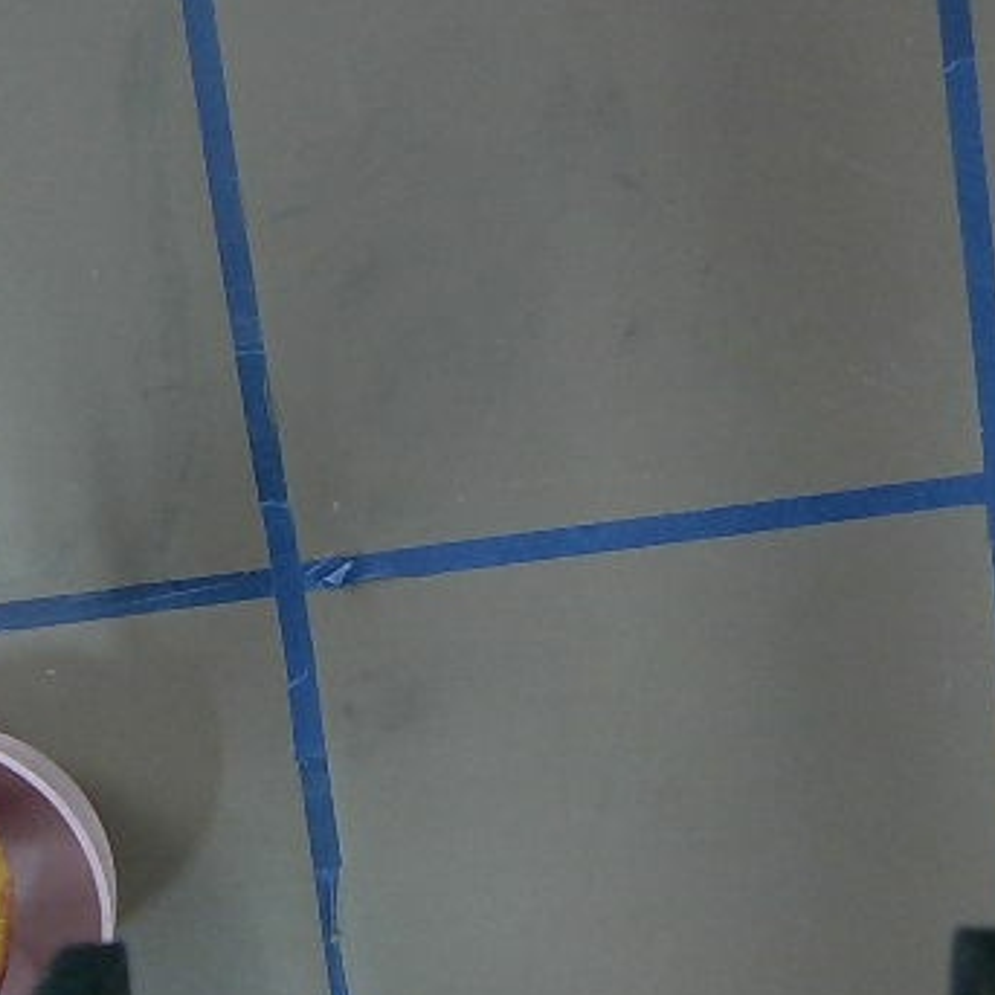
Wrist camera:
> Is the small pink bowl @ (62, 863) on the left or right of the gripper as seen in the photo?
left
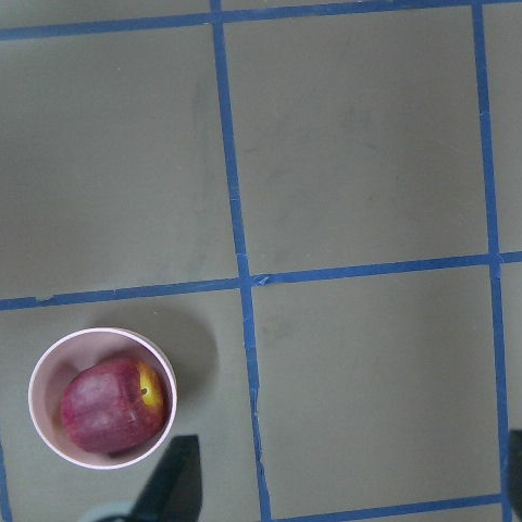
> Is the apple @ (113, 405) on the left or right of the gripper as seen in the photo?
left
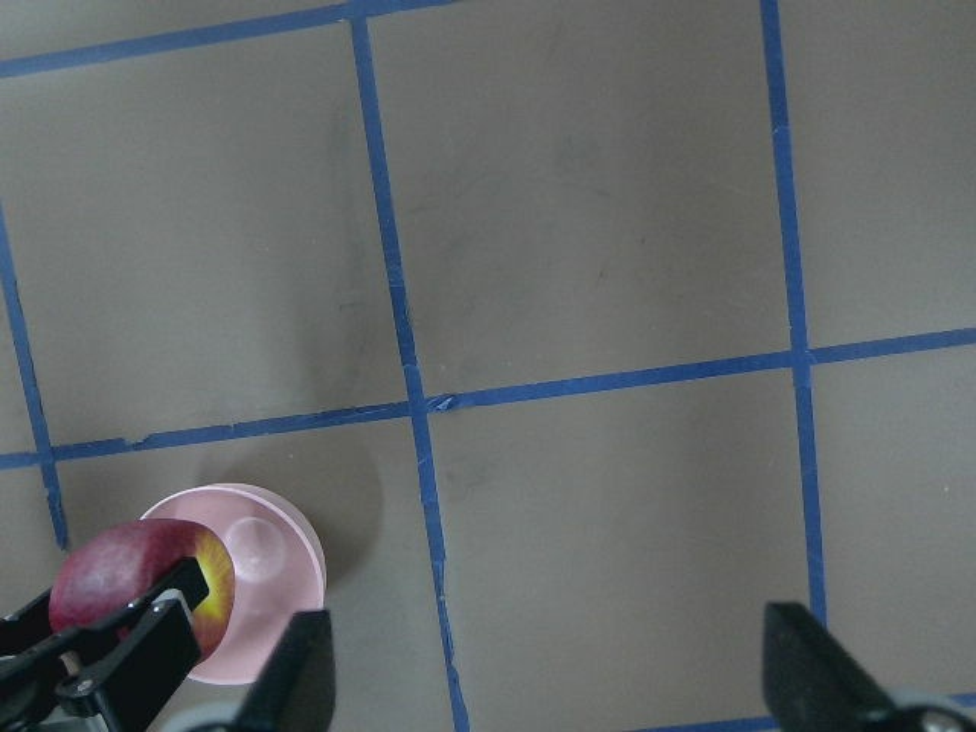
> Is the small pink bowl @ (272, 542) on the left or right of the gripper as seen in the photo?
left
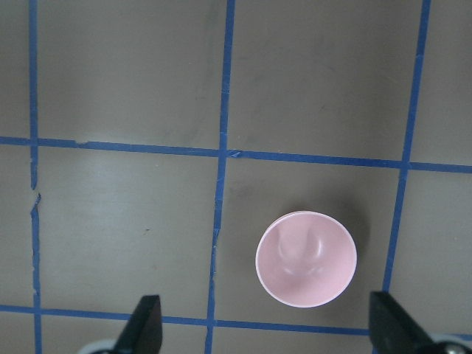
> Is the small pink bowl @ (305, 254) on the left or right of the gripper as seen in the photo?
right
